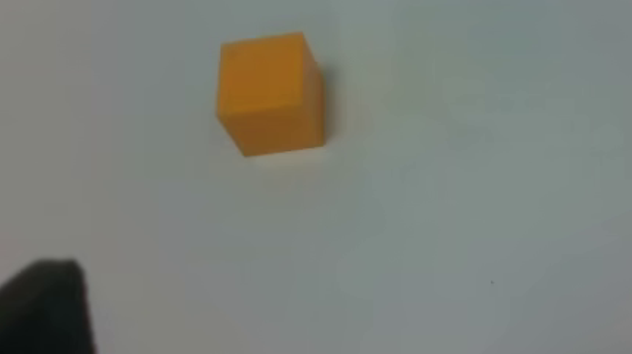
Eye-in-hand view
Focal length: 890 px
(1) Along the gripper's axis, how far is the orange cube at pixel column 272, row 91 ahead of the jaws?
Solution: 21.7 centimeters
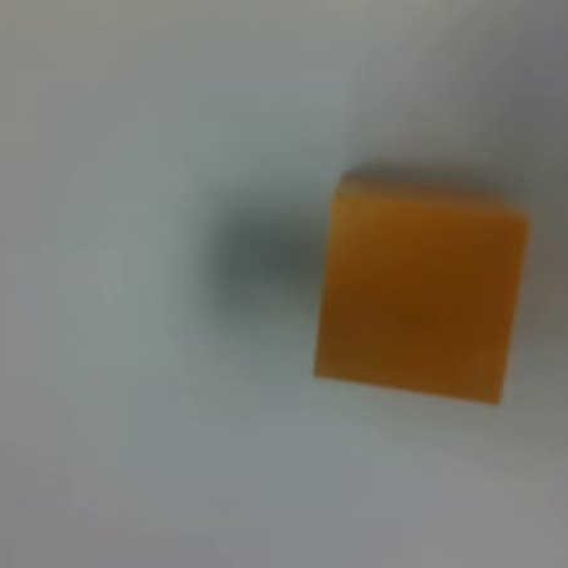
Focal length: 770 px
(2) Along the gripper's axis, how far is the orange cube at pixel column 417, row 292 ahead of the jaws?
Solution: 4.5 centimeters
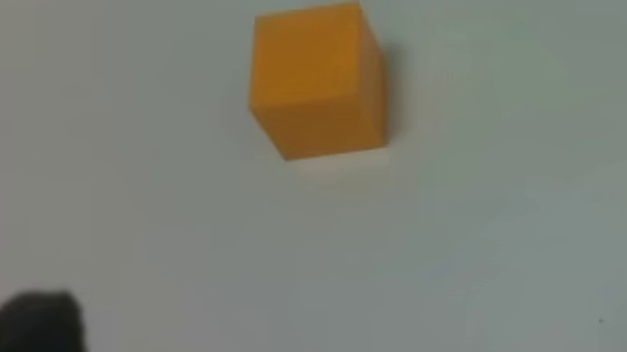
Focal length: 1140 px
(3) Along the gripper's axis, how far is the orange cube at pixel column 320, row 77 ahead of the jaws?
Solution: 21.7 centimeters
